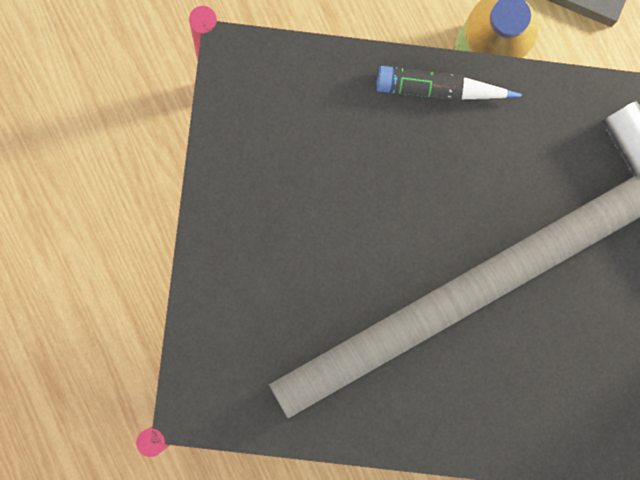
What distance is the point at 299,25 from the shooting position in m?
1.315

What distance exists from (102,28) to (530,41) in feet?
1.177

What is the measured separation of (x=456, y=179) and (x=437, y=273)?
0.064 meters

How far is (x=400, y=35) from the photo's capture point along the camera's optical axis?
131.8 cm

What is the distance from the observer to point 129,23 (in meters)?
1.310

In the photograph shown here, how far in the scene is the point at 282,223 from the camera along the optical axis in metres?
1.037

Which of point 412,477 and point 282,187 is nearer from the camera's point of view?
point 282,187

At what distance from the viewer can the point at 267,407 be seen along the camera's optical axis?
102.6cm

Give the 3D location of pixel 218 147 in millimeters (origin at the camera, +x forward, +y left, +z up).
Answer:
(1040, 67, 61)

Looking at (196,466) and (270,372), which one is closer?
(270,372)

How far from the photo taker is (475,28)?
1.213 m

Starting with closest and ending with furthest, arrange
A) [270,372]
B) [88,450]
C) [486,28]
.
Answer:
[270,372] < [486,28] < [88,450]

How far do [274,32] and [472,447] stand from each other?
306 mm

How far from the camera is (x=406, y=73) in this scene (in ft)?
3.387

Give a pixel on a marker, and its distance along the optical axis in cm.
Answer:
(436, 85), 103.2 cm

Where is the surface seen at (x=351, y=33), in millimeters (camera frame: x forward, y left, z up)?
(1316, -27, 174)

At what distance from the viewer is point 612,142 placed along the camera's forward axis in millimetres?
1050

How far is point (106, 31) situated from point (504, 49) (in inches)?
13.31
